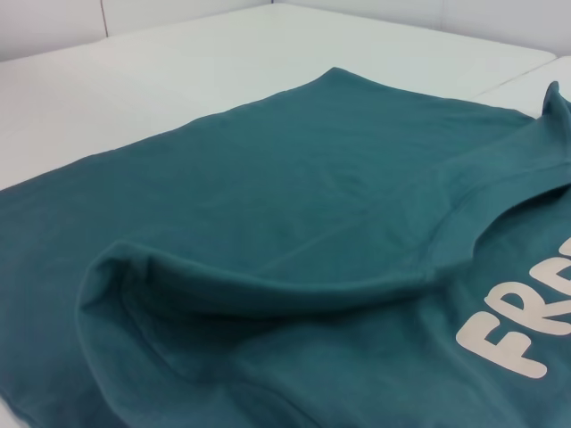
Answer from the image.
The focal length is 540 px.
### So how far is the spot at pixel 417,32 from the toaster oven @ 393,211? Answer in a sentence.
I can't tell, because I don't see any toaster oven.

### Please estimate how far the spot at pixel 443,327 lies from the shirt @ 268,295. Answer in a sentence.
It's about 99 mm.

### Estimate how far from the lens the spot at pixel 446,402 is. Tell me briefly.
260 mm from the camera.

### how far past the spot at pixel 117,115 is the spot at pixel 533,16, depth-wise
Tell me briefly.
Close to 188 mm.

